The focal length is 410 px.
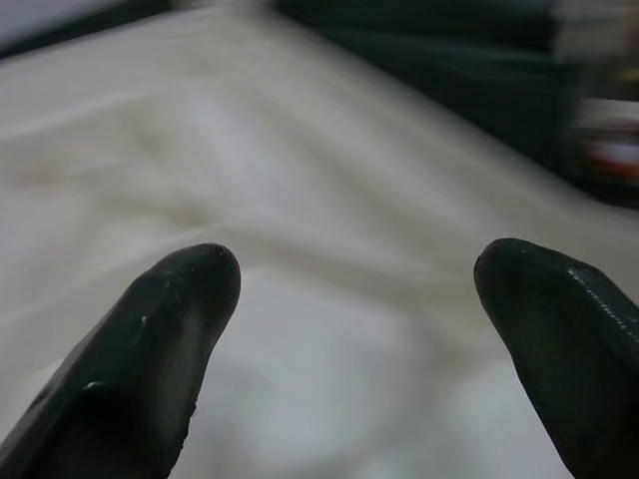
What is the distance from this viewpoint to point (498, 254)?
9.3 cm

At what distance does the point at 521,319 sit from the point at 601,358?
2.2 cm

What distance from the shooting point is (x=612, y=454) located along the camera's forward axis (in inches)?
2.37

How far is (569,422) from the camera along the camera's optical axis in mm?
68

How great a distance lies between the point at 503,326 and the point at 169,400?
71 millimetres

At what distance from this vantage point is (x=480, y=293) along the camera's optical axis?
0.102 meters

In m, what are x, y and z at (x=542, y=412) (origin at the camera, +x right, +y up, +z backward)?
(0.041, -0.033, -0.076)

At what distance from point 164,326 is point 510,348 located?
0.234 feet

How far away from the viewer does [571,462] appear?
0.224ft

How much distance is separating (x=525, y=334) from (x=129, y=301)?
0.075 metres

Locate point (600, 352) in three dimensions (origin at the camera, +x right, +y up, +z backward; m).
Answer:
(0.042, -0.018, -0.061)

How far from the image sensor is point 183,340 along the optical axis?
2.72 inches

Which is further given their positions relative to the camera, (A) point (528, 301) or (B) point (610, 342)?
(A) point (528, 301)

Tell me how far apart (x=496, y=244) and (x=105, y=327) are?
8.3cm

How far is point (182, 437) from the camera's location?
74 millimetres

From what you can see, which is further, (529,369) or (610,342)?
(529,369)

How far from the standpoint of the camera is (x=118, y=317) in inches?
2.52

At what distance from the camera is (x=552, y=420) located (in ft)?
0.238

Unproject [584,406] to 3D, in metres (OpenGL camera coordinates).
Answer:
(0.041, -0.027, -0.064)
